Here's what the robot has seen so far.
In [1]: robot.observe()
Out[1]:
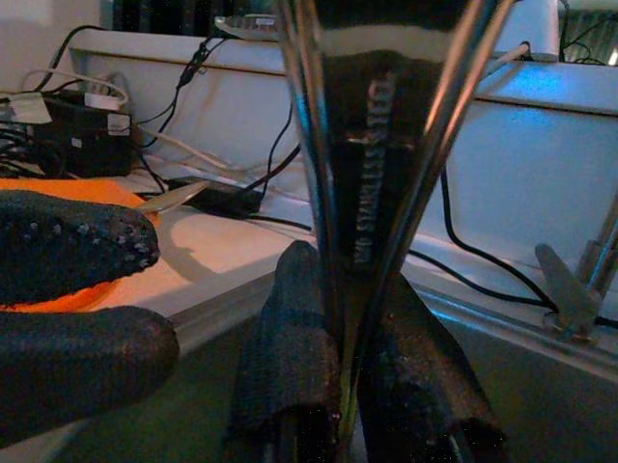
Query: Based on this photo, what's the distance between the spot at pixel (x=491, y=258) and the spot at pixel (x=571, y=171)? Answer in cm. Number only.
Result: 11.1
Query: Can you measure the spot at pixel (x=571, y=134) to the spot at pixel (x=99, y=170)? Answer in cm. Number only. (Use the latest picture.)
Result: 64.6
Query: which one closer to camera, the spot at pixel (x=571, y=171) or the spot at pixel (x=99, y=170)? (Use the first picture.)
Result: spot at pixel (x=571, y=171)
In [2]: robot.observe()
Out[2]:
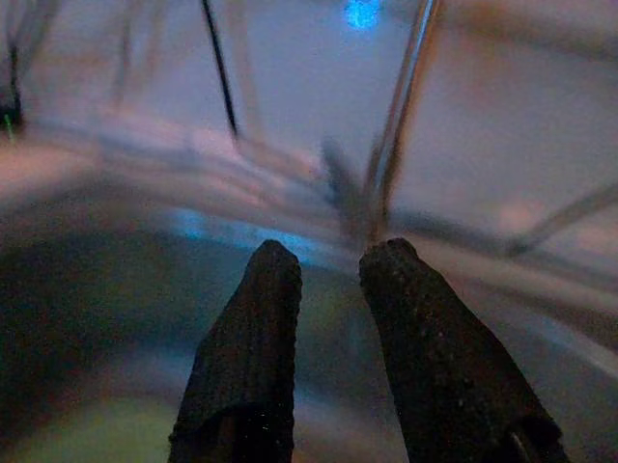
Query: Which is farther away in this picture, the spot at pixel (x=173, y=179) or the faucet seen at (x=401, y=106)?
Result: spot at pixel (x=173, y=179)
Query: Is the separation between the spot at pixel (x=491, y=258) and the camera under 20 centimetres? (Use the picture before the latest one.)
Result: no
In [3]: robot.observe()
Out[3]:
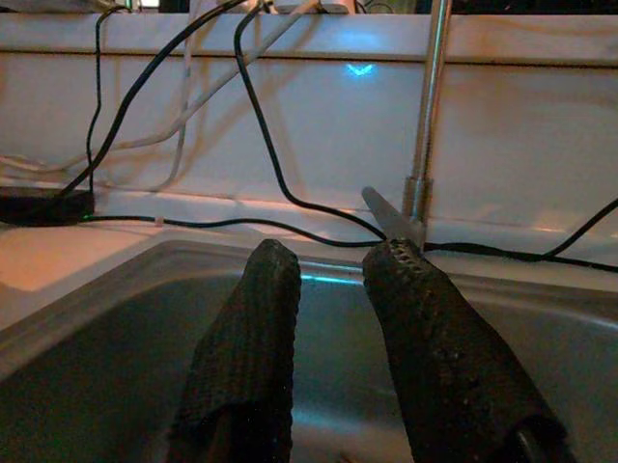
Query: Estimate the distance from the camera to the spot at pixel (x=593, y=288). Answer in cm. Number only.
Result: 35.1
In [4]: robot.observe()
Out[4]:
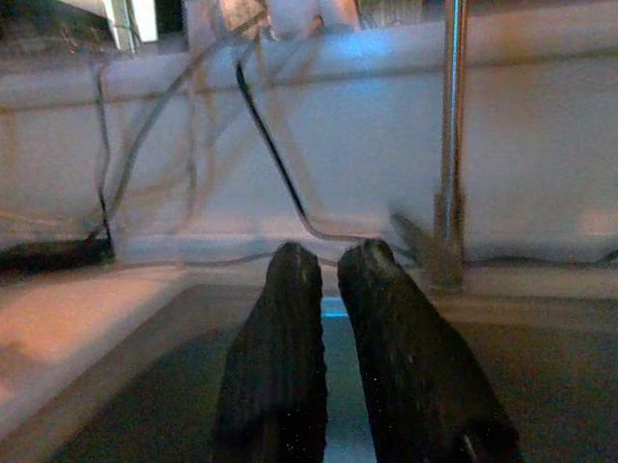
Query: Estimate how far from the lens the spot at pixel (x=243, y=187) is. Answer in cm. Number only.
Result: 43.3
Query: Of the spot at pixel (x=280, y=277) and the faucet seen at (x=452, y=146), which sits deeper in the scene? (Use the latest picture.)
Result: faucet seen at (x=452, y=146)
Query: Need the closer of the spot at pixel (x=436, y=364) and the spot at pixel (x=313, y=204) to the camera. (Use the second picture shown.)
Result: spot at pixel (x=436, y=364)
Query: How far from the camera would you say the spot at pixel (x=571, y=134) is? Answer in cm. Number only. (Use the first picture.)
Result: 36.3
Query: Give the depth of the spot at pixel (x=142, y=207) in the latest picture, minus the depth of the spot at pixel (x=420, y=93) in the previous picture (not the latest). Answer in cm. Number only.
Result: 8.8
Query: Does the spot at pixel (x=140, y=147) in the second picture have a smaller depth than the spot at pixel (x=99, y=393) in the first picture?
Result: no
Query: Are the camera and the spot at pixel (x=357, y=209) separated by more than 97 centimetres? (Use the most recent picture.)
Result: no
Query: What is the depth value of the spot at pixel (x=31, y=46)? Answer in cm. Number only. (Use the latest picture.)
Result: 37.8
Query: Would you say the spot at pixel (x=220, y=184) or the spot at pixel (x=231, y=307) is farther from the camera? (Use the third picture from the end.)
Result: spot at pixel (x=220, y=184)
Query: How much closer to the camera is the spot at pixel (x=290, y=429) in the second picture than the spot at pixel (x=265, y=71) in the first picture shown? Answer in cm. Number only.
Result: 45.4
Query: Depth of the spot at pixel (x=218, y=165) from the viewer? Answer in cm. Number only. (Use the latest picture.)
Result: 43.0
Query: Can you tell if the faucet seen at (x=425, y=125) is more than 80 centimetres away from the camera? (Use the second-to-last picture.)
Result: no
